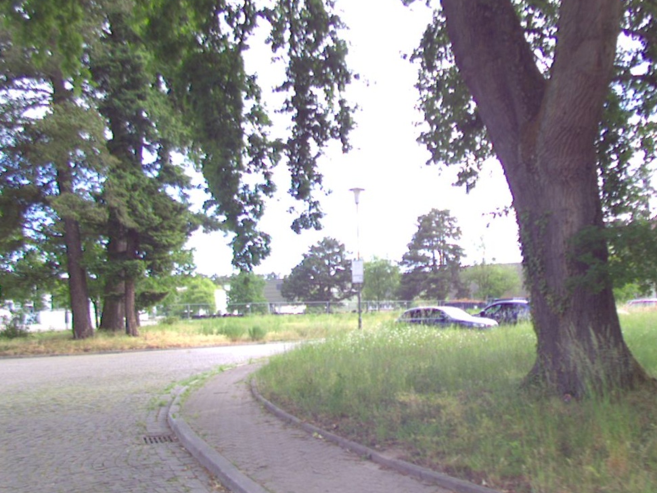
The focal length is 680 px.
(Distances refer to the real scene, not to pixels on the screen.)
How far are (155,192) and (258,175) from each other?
1518 centimetres

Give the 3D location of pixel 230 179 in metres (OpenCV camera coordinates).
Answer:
(-1.81, -1.19, 12.94)

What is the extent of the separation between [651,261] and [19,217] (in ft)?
93.4

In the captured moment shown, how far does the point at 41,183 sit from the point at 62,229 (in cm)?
393

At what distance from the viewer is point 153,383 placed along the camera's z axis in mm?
15966

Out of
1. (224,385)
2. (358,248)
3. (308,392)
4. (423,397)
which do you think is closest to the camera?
(423,397)

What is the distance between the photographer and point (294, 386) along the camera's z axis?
35.2 ft

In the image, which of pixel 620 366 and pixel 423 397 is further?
pixel 423 397

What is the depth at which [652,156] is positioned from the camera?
31.9 feet

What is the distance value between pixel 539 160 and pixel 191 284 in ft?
162

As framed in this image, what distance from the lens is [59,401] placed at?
12.4 metres

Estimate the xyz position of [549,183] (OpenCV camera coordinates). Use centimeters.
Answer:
(256, -71, 774)

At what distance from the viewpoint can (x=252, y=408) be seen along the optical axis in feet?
34.0

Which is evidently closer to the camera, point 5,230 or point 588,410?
point 588,410

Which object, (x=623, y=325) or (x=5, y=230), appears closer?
(x=623, y=325)

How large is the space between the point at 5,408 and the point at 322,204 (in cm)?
651

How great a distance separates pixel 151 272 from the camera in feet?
99.0

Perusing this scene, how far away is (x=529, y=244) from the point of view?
26.8 feet

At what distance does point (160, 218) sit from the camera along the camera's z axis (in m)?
29.1

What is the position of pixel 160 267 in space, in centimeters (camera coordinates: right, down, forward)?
(-721, 95, 2986)

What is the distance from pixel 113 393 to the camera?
13.9 metres

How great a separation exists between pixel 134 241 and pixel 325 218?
19306 millimetres

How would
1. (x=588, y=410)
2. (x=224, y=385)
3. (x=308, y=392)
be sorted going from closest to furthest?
(x=588, y=410), (x=308, y=392), (x=224, y=385)
